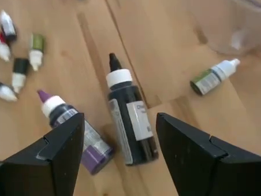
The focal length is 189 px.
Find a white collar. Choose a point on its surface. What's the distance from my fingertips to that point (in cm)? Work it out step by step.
Where the fingertips would meet: at (125, 124), depth ≈ 10.9 cm
White collar: at (119, 77), depth ≈ 19.6 cm
Ahead = object depth − fingertip depth = 19.6 − 10.9 = 8.7 cm
Right of the fingertips ≈ 0.3 cm
Down from the fingertips ≈ -3.3 cm
Straight-line distance = √(ahead² + right² + down²) = √(8.7² + 0.3² + (-3.3)²) = 9.3 cm
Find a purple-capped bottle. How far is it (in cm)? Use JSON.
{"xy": [93, 141], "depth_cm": 20.4}
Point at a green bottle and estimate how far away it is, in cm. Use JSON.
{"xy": [211, 77], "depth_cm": 18.0}
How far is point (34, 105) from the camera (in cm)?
25.8
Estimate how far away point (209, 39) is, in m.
0.20
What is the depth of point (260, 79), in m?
0.18
